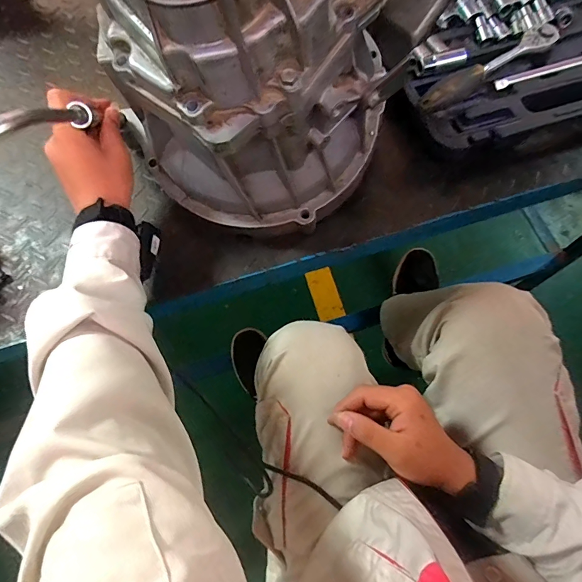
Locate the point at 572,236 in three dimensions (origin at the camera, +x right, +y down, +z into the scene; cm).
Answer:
(86.7, -16.7, 117.9)

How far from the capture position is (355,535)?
13.35 inches

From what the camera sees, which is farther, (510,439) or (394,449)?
(510,439)

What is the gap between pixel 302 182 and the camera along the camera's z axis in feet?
1.41

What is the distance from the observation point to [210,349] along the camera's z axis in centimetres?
85.5

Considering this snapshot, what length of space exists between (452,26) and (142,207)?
510 millimetres

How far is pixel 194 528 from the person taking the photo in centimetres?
22.6

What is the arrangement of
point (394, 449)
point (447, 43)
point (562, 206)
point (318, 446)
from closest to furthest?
point (394, 449) → point (318, 446) → point (447, 43) → point (562, 206)

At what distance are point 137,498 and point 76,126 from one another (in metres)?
0.34

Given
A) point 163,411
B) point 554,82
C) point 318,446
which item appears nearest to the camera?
point 163,411

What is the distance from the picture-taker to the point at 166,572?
7.55 inches

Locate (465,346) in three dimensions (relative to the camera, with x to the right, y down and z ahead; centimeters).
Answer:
(18.9, 6.1, 41.5)

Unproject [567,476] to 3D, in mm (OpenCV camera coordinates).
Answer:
(284, 190, 390)

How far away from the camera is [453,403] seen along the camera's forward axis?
43.4cm

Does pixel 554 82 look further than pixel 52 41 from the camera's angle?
No

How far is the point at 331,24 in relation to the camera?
293mm

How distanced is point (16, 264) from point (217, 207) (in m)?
0.27

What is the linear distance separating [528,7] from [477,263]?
0.69m

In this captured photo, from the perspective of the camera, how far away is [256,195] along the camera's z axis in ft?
1.42

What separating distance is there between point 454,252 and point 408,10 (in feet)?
2.94

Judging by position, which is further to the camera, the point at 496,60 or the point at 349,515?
the point at 496,60

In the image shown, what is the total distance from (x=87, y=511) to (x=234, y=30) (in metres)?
0.31

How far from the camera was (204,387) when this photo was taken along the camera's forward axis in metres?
0.83
